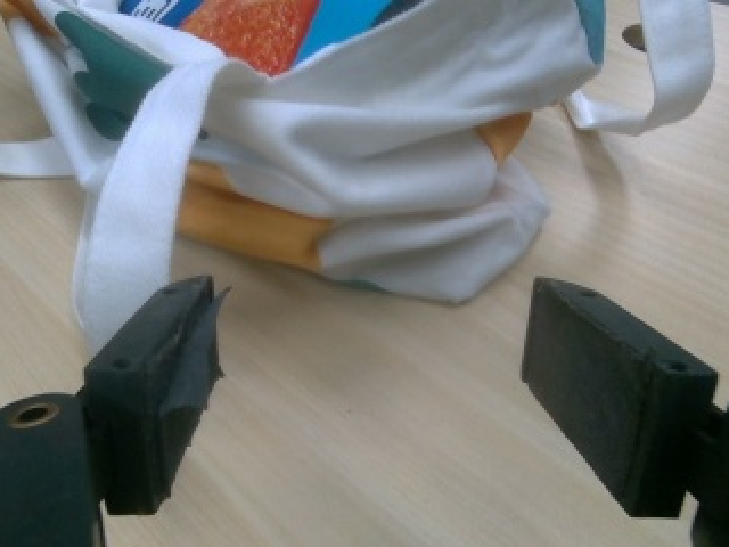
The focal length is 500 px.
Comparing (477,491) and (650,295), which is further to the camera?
(650,295)

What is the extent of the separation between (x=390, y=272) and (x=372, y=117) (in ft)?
0.230

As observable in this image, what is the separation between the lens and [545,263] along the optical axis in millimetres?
231

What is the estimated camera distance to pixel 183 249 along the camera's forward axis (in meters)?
0.231

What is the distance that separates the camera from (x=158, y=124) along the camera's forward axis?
4.91 inches

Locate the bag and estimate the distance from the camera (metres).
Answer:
(390, 147), 0.165 metres

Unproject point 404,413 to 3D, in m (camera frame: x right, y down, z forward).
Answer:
(0.014, 0.052, 0.184)

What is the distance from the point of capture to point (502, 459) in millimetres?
175

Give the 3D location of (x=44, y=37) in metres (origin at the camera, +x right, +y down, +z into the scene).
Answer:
(-0.162, -0.120, 0.237)

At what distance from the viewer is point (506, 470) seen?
173 millimetres

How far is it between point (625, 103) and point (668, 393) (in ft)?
0.966

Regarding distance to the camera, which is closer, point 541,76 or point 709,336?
point 541,76

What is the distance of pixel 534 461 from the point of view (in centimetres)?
17.5

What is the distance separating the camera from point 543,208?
0.742 ft

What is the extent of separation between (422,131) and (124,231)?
99mm

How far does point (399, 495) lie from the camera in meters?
0.166

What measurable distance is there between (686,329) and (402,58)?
160 millimetres

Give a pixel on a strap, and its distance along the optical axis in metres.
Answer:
[126,215], 0.119 metres

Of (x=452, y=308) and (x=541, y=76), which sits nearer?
(x=541, y=76)
